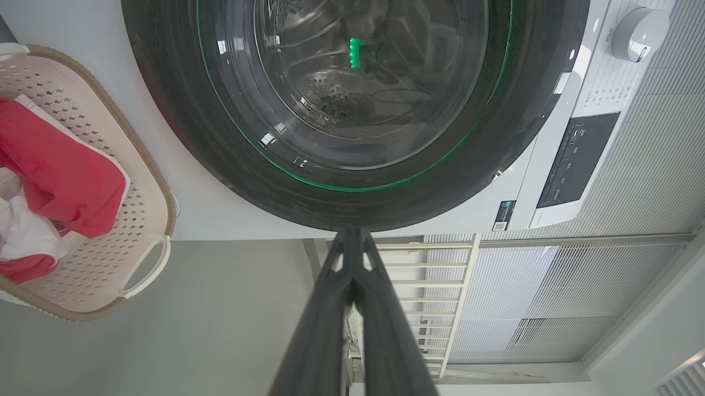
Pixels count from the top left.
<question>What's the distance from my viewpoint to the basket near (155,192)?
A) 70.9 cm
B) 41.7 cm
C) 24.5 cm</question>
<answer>B</answer>
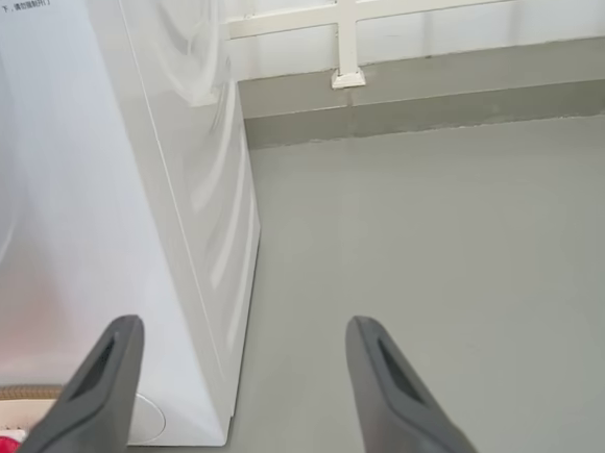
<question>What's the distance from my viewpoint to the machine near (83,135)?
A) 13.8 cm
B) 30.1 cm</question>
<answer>B</answer>
